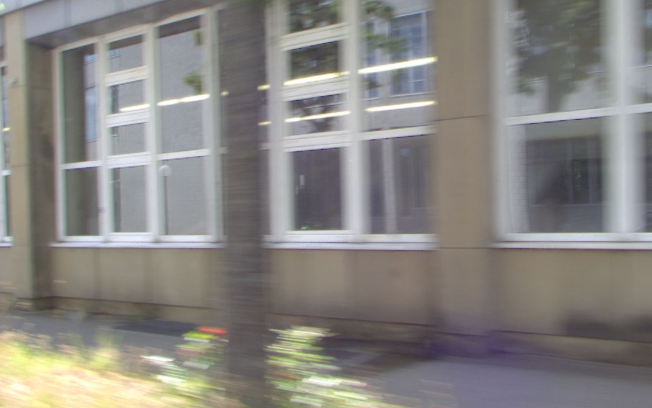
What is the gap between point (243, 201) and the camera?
3.34 m

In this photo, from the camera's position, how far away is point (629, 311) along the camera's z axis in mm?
5274

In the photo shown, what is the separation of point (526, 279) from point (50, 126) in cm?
821

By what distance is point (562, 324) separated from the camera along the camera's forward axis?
5.61 meters

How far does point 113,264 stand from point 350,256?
4315 mm

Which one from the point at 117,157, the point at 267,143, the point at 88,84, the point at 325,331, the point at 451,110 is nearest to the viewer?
the point at 267,143

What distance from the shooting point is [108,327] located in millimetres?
8366

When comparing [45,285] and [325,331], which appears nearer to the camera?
[325,331]

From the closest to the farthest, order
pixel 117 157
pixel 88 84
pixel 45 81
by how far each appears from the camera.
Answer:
pixel 117 157
pixel 45 81
pixel 88 84

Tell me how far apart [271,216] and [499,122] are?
3.48 m

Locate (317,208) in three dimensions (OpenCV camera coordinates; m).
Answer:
(-0.20, 0.12, 15.21)

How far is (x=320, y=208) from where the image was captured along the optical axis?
15.2 meters

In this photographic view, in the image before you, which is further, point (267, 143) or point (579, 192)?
point (579, 192)

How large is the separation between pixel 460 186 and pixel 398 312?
5.32ft

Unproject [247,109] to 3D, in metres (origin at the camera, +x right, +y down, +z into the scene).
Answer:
(-0.42, -0.49, 3.35)

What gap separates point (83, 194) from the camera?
35.7 ft

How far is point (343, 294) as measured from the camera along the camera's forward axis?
23.3ft

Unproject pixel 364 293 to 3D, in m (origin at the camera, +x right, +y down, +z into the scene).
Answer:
(0.46, 0.99, 6.90)

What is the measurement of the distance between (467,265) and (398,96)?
28.9ft

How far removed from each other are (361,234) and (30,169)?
6082 mm

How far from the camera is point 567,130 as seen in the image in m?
6.17

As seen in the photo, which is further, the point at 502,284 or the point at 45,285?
the point at 45,285

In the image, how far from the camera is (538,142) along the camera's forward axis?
20.8 feet
